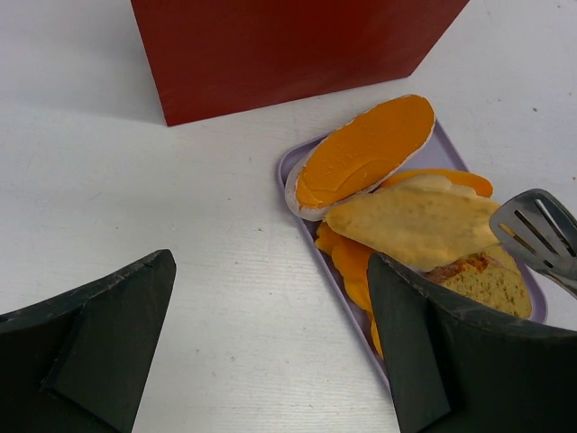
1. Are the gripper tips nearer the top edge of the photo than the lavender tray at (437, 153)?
No.
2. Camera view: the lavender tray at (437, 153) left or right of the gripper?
Easy: right.
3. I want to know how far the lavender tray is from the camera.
The depth is 439 millimeters.
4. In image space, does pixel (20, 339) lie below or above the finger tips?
Pixel (20, 339) appears below the finger tips in the photo.
